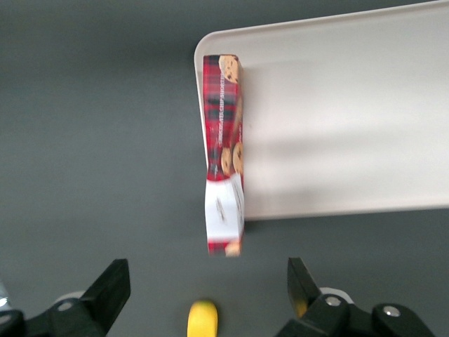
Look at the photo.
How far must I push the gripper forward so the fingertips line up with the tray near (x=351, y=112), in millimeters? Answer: 214 millimeters.
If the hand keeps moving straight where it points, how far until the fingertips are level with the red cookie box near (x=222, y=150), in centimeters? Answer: 13.8 centimeters.
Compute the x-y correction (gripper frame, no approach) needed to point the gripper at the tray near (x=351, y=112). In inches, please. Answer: 7.0 inches right, then 3.8 inches up.
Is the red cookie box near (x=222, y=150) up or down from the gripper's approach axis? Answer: Up.
